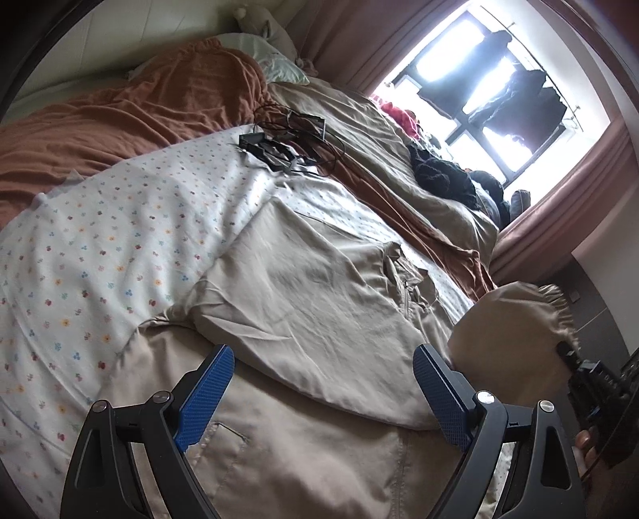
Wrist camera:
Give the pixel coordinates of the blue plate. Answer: I can't spot any blue plate.
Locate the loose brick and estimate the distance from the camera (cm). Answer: I don't see a loose brick.
